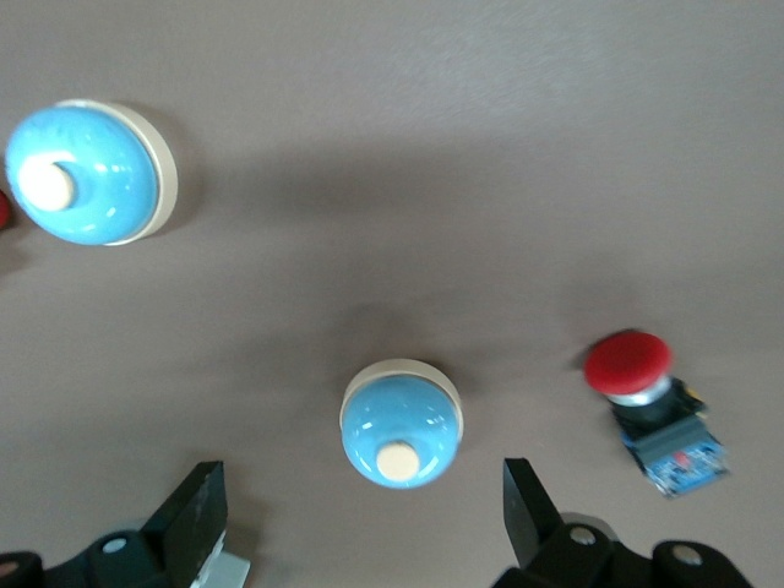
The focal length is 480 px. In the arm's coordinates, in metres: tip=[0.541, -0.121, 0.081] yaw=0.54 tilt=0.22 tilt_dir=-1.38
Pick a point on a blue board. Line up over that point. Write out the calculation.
Blue board: pixel (691, 466)
Spot straight below the gripper: (384, 358)
Gap right in the image ≈ 0.149 m
Gap up in the image ≈ -0.043 m
Image right, in the arm's axes = (cos(yaw), sin(yaw)) = (cos(0.54), sin(0.54)) = (0.858, 0.514)
Image up, in the arm's axes = (-sin(yaw), cos(yaw)) = (-0.514, 0.858)
Move = gap right * image right + gap up * image up = 0.149 * (0.858, 0.514) + (-0.043) * (-0.514, 0.858) = (0.150, 0.040) m
Goal = tip + move = (0.541, -0.121) + (0.150, 0.040) = (0.691, -0.081) m
Distance to move = sqrt(0.150^2 + 0.040^2) = 0.155 m
Lined up before moving (within 0.02 m)? 0.155 >= 0.02, so no
